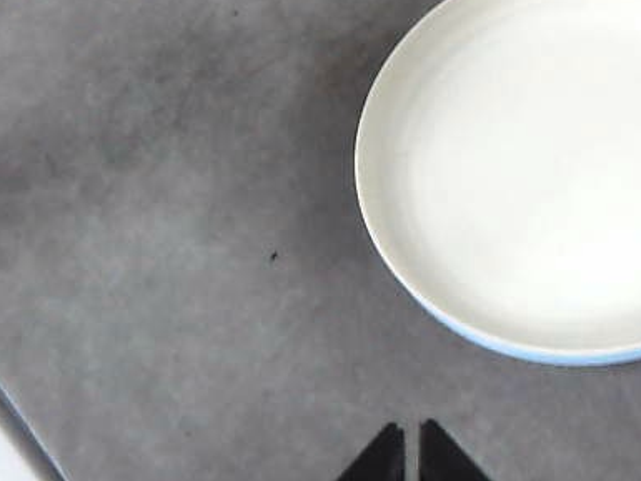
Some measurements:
From the camera, how far is the surface at <305, 302>? Reply in plain English.
=> It's about 38.6 centimeters away.
Is the camera closer to the surface at <508, 32> than to the surface at <392, 421>?
=> no
Looking at this photo, is the surface at <90, 62> or the surface at <488, 223> farther from where the picture was taken? Reply in plain English.
=> The surface at <90, 62>, it's more distant.
I want to know how far the surface at <305, 302> is from the surface at <508, 32>. Reply in plain English.
=> Around 17.8 centimeters, point to point.
Could you work out the distance between the surface at <412, 371> and the surface at <392, 421>? Reply in plain English.
=> That's roughly 2.5 centimeters.
